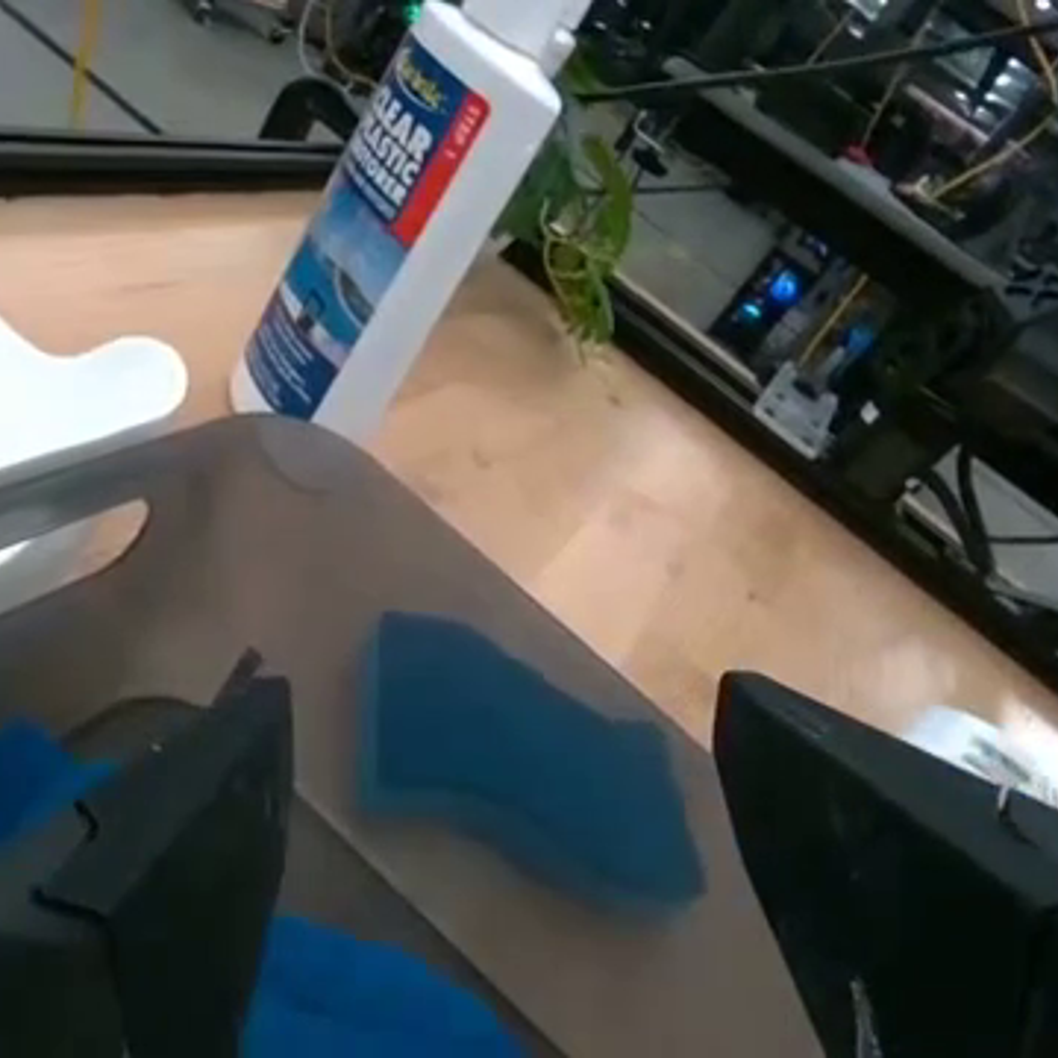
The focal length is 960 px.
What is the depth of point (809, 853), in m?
0.086
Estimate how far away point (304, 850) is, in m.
0.224
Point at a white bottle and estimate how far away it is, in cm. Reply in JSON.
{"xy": [465, 101], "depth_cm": 26.4}
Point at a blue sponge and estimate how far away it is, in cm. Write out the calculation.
Location: (498, 759)
Edges: (362, 694), (690, 831)
Size in the image = √((690 - 362)² + (831 - 694)²) = 355 px
Actual size ≈ 7.7 cm
Distance = focal length · actual size / size in the image = 960 · 7.7 / 355 = 20.8 cm
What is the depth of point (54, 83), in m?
2.773
